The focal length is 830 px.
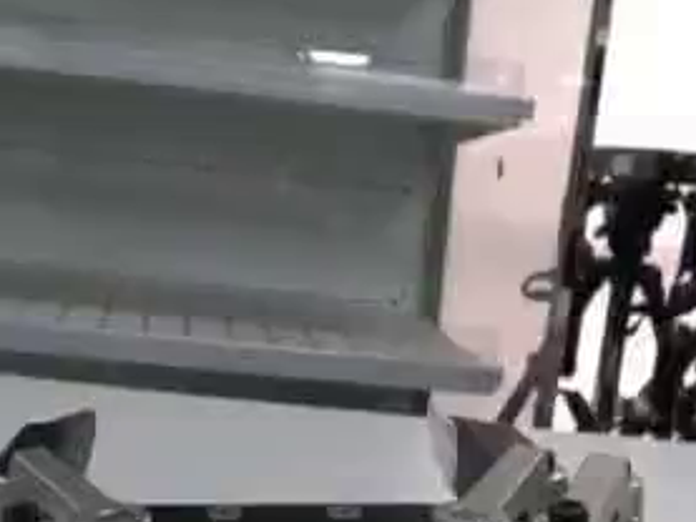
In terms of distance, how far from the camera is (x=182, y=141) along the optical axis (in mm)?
1382

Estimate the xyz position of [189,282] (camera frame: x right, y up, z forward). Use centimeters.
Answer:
(-27.5, -3.7, 141.2)

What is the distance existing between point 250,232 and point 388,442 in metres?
0.871

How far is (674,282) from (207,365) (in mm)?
673

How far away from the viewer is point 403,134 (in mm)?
1471

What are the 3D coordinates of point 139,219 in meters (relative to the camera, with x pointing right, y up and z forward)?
(-0.357, 0.071, 1.381)

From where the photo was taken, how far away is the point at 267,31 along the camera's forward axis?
4.677 ft

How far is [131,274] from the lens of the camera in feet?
4.565

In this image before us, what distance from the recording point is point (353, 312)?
54.82 inches

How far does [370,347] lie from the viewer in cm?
116.1

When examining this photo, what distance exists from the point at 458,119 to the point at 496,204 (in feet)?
1.413

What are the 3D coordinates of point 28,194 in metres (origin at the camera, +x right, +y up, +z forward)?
(-0.538, 0.112, 1.335)

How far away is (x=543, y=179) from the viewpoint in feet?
5.071

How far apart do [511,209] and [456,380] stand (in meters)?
0.491

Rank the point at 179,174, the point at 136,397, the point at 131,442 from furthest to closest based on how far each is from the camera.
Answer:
the point at 179,174 > the point at 136,397 > the point at 131,442

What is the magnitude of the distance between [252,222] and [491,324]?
18.36 inches

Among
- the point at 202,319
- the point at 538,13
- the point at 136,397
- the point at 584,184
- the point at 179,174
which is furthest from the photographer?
the point at 538,13

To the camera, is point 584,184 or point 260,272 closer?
point 584,184

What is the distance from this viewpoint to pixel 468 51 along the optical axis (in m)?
1.505

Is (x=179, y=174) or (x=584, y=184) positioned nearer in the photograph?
(x=584, y=184)

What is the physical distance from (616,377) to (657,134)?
698 millimetres

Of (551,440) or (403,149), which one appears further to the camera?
(403,149)

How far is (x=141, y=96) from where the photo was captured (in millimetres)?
1359
